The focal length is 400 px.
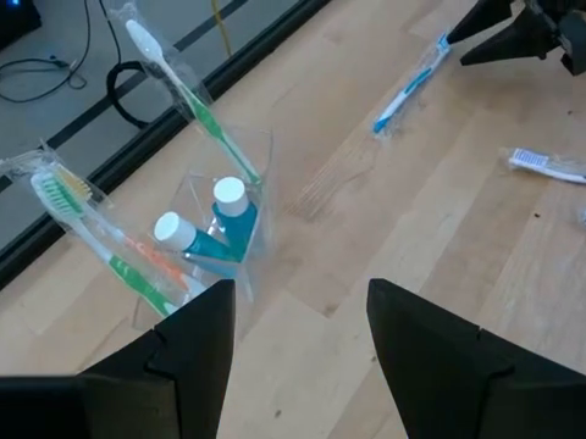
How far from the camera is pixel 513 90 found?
46.0 cm

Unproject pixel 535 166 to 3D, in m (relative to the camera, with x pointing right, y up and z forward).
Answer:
(0.232, 0.051, 0.397)

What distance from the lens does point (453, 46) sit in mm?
501

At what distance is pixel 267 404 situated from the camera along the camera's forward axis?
292 mm

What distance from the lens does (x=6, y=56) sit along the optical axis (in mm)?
1868

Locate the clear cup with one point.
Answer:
[224, 232]

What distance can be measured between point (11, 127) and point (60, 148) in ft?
0.977

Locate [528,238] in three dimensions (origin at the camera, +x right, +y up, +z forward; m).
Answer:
(0.206, -0.017, 0.363)

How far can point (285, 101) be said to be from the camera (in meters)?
0.458

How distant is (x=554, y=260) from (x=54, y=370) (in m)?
0.428

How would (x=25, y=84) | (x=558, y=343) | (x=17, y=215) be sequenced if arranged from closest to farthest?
(x=558, y=343), (x=17, y=215), (x=25, y=84)

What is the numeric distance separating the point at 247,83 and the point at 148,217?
0.207 m

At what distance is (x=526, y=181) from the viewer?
39.5cm

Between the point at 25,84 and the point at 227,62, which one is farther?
the point at 25,84

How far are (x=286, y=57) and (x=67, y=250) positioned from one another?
0.340 metres

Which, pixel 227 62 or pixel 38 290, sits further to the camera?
pixel 227 62

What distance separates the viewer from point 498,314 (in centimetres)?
32.7

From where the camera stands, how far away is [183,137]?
1.418 feet
